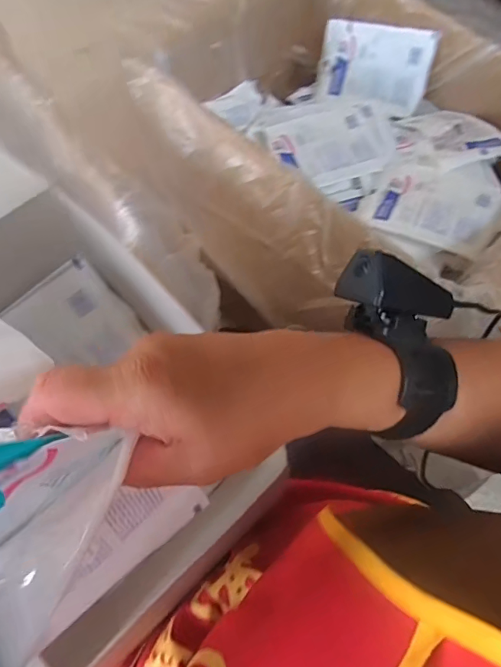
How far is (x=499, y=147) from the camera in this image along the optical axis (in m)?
0.709

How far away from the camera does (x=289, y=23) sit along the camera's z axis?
862 millimetres

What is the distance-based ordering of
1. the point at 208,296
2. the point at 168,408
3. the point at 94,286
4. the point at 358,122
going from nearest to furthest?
the point at 168,408 < the point at 94,286 < the point at 208,296 < the point at 358,122

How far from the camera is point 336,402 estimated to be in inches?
8.54

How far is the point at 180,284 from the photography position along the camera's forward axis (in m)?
0.521

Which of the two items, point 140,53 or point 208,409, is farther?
point 140,53

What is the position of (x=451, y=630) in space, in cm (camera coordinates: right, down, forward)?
(6.9, 10.2, 16.0)

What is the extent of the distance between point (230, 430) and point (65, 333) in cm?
31.7

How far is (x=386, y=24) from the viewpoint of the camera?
80.6cm

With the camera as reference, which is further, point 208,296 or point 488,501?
point 488,501

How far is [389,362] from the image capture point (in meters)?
0.231

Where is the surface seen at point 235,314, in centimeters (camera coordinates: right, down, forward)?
(-2.2, -2.8, 68.9)

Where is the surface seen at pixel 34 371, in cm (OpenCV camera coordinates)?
(-11.1, 2.0, 24.0)

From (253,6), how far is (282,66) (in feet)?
0.758

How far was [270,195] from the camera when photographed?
60.8 cm

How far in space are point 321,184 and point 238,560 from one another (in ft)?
1.901

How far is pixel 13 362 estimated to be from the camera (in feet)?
0.762

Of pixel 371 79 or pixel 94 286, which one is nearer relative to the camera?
pixel 94 286

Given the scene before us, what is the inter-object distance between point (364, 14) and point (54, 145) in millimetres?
605

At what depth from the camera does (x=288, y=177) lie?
0.586m

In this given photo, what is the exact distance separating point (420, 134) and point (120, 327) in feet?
1.961

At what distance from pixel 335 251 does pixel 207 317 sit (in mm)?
185

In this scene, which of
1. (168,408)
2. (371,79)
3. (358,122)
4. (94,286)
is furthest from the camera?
(371,79)
